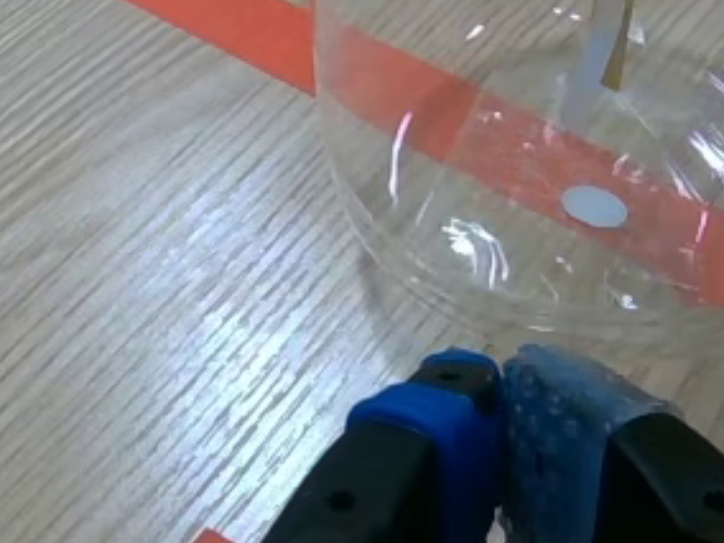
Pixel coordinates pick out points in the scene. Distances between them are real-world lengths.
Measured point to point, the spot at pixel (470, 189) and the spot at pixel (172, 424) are 2.8 in apart.
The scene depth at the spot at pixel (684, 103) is 7.9 in.
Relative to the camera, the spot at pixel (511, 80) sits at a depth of 8.2 in.
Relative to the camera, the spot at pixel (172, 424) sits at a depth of 6.6 in.
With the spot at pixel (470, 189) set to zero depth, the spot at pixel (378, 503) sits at -3.2 in.
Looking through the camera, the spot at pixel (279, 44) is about 8.7 in away.
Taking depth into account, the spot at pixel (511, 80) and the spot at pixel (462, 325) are 2.4 in apart.
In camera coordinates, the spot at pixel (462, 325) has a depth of 6.8 in.
